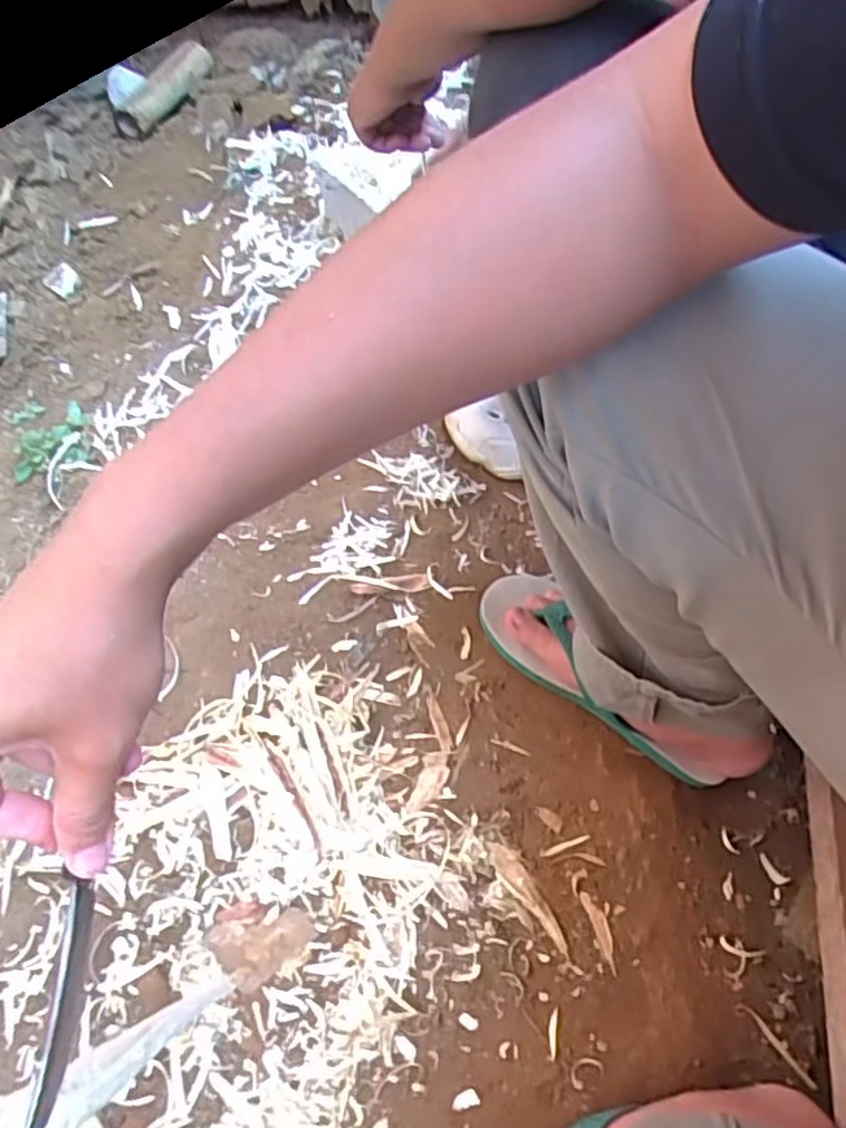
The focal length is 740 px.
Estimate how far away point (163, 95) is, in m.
1.385
